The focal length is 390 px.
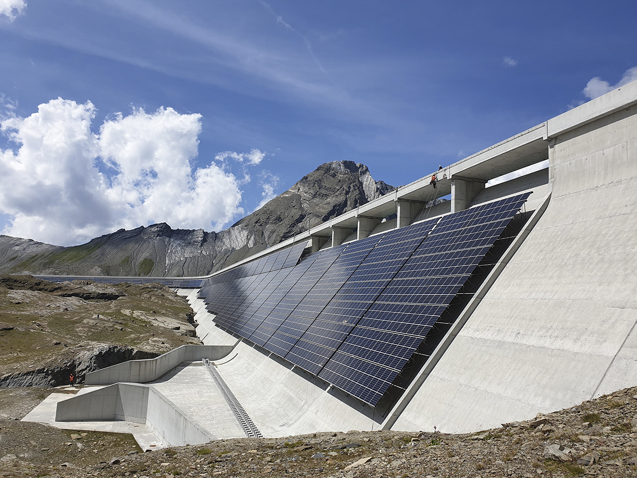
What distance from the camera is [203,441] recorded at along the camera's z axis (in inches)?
656

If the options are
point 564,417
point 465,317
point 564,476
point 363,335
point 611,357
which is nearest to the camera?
point 564,476

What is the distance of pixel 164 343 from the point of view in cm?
4094

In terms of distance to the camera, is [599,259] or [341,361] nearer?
[599,259]

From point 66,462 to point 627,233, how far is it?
25.2 meters

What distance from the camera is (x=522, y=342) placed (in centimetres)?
1330

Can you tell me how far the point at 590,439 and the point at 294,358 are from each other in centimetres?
1771

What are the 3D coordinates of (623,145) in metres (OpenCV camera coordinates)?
(12.52, -3.82, 15.93)

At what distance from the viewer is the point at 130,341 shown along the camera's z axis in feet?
134

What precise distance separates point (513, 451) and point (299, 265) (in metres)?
37.9

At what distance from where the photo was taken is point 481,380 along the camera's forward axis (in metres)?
13.2

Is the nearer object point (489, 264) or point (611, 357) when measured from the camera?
point (611, 357)

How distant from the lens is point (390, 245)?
87.4 feet

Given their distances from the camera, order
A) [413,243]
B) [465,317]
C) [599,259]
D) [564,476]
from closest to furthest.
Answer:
[564,476]
[599,259]
[465,317]
[413,243]

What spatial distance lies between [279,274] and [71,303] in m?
31.8

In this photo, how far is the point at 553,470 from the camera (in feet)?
21.8

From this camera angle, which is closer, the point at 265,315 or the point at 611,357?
the point at 611,357

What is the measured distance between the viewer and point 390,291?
20.8 m

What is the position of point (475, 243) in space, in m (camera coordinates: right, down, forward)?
(7.49, 0.22, 18.56)

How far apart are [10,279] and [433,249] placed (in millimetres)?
84489

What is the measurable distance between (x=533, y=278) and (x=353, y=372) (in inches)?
330

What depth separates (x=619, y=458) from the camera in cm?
641

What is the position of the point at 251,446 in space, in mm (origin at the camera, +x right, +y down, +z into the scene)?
(-2072, 6397, 12000)
